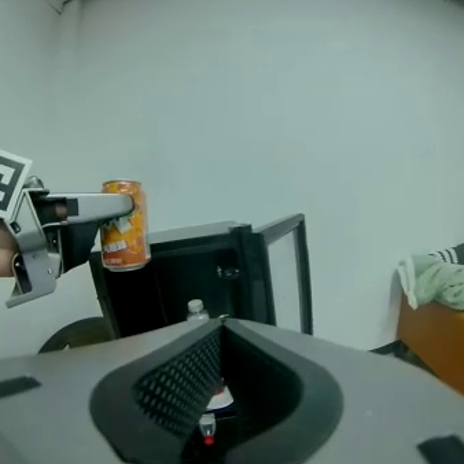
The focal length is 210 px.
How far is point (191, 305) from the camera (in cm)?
55.7
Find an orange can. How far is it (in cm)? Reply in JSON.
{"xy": [124, 245], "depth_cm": 24.3}
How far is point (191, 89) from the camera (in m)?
0.95
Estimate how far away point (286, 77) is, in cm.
92.0
